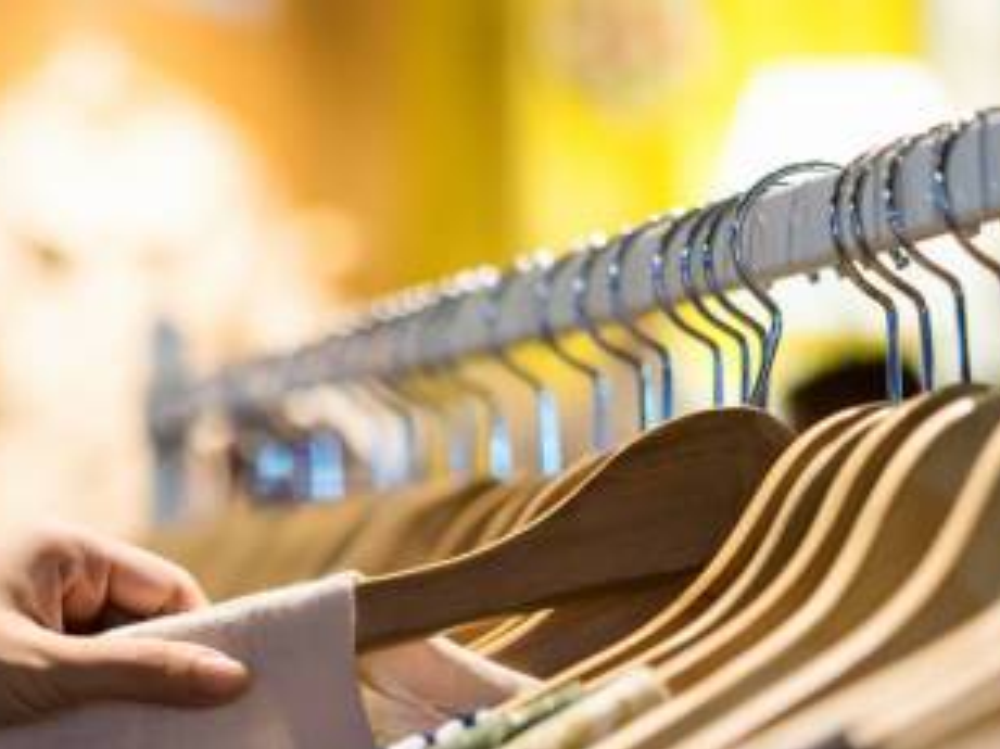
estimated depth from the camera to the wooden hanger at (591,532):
1.42 m
